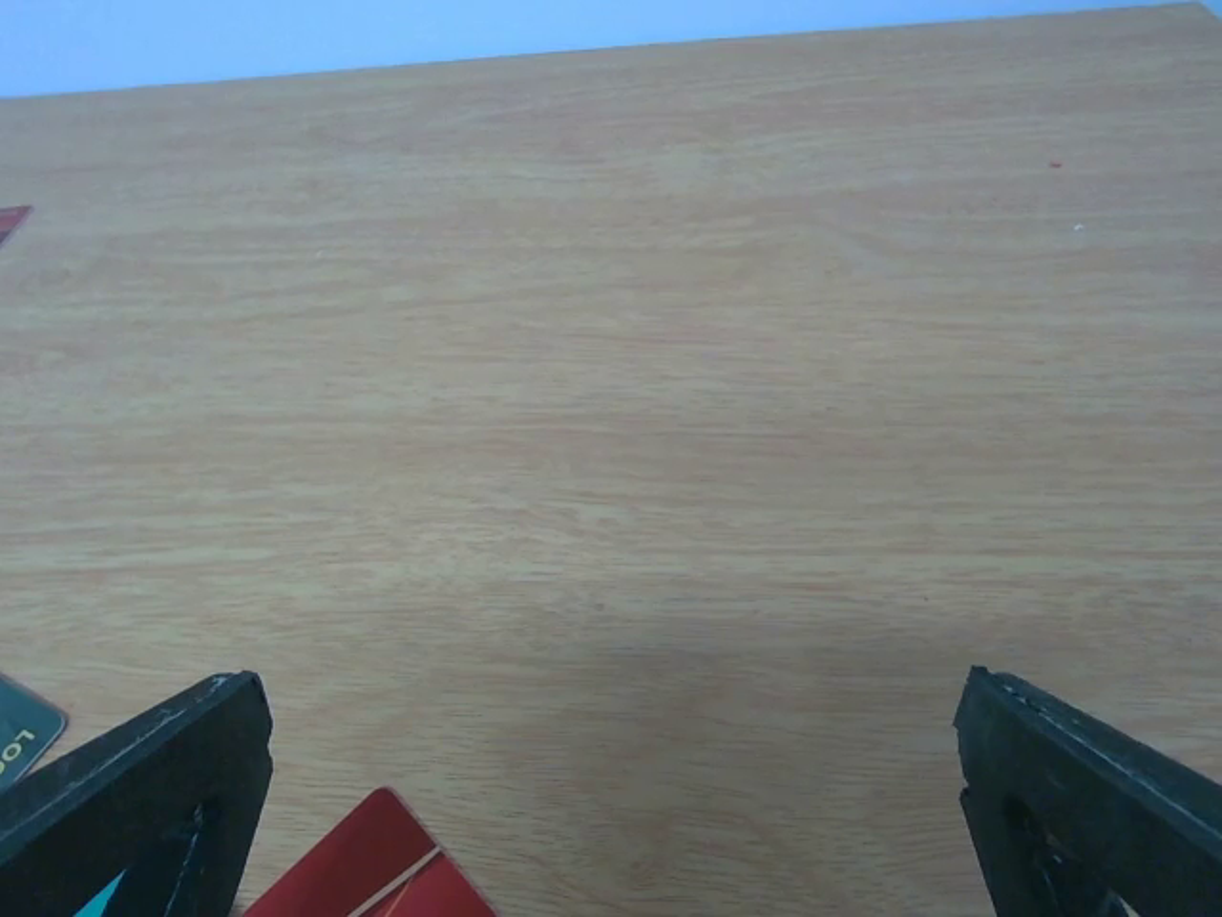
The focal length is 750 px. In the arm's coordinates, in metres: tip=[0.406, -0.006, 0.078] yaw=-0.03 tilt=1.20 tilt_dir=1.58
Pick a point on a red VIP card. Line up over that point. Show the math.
Red VIP card: at (379, 868)
Going straight down, the gripper lands at: (638, 859)
Error right in the image ≈ -0.050 m
Error up in the image ≈ -0.001 m
Image right, in the arm's axes = (cos(yaw), sin(yaw)) = (cos(-0.03), sin(-0.03)) = (1.000, -0.030)
Image up, in the arm's axes = (-sin(yaw), cos(yaw)) = (0.030, 1.000)
Move = error right × image right + error up × image up = -0.050 × (1.000, -0.030) + (-0.001) × (0.030, 1.000) = (-0.050, 0.001) m
Target = tip + move = (0.406, -0.006) + (-0.050, 0.001) = (0.356, -0.005) m
Distance to move = √((-0.050)² + 0.001²) = 0.050 m
Already lined up (within 0.02 m)? 0.050 ≥ 0.02, so no
